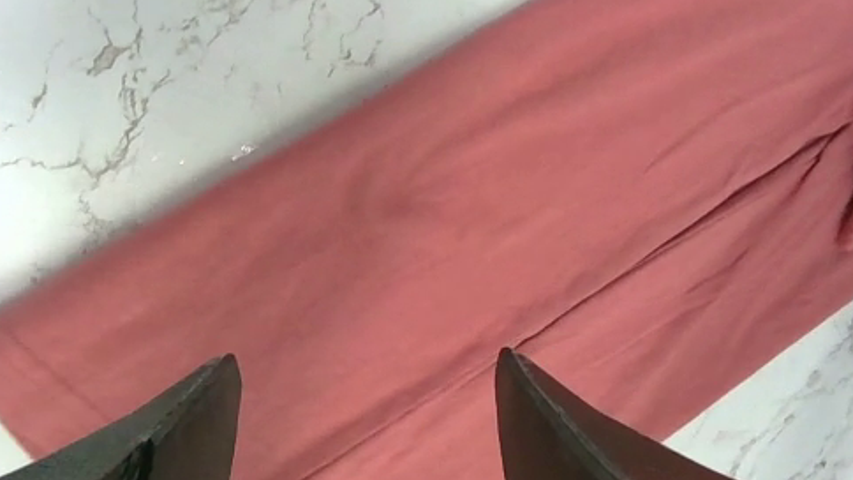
Right or left: which way to slide the gripper toward the pink cloth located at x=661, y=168? -> right
how far forward must the claw go to be level with the pink cloth
(in mm) A rough figure will do. Number only. -> 154
